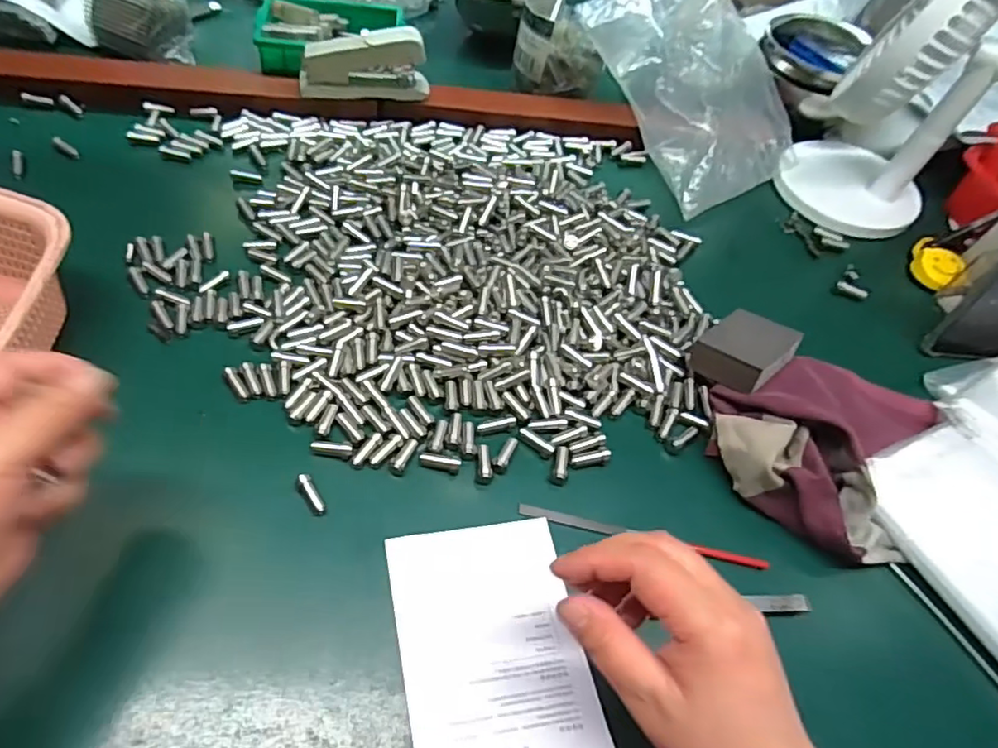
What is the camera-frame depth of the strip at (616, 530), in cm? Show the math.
Edge pixels: (518, 509), (768, 567)
Real size across the view ≈ 16.5 cm
Apparent size = √((768 - 518)² + (567 - 509)²) = 257 px
Focal length ≈ 600 px
Depth = focal length · real size / apparent size = 600 · 16.5 / 257 = 38.5 cm
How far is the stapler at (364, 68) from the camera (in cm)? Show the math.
Edge pixels: (301, 60), (425, 60)
Real size across the view ≈ 12.0 cm
Apparent size = 425 - 301 = 124 px
Depth = focal length · real size / apparent size = 600 · 12.0 / 124 = 58.1 cm
